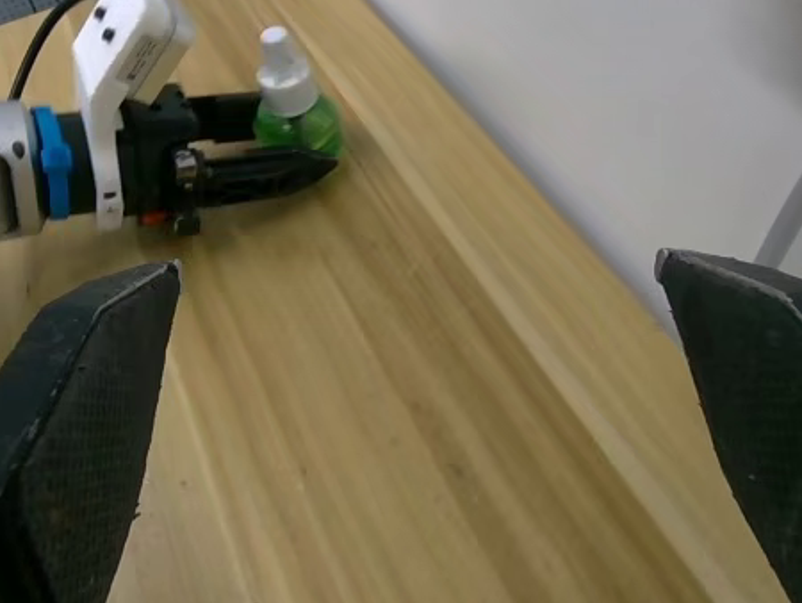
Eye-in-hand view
Question: how wide the white cap at x=289, y=91 is (cm)?
Answer: ~3 centimeters

Question: Depth of the white cap at x=289, y=91 from the viewer (cm)?
Answer: ~36 centimeters

Question: What does the white cap at x=289, y=91 measure lengthwise (cm)?
Answer: ~5 centimeters

